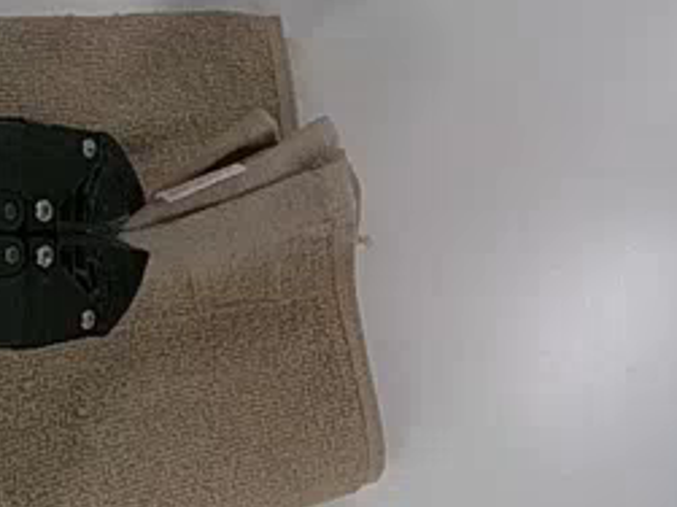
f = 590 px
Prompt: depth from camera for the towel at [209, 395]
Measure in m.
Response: 0.239 metres.

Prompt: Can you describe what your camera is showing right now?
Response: A black gripper at the left edge is pinching a brown towel, which is bunched up into folds on a plain pale surface.

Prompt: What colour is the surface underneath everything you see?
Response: The surface is light grey.

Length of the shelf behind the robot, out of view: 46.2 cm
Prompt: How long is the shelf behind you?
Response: The shelf behind me is 46.2 cm long.

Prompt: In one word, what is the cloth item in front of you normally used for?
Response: Drying

